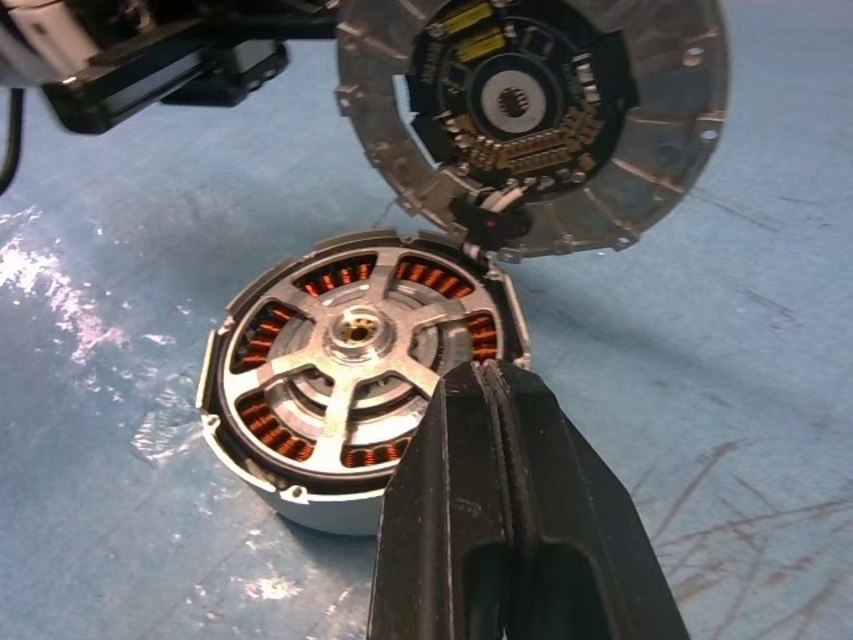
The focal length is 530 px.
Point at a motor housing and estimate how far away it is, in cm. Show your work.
Pixel: (363, 388)
Edges: (246, 480), (455, 247)
Apparent size = sqrt((455 - 246)^2 + (480 - 247)^2) = 313 px
Physical size ≈ 8.8 cm
Distance from the camera = focal length * physical size / apparent size = 530 * 8.8 / 313 = 14.9 cm
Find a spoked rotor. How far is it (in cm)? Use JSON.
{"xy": [352, 342], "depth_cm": 14.6}
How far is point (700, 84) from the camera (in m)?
0.101
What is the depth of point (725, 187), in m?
0.225
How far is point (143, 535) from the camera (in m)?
0.155
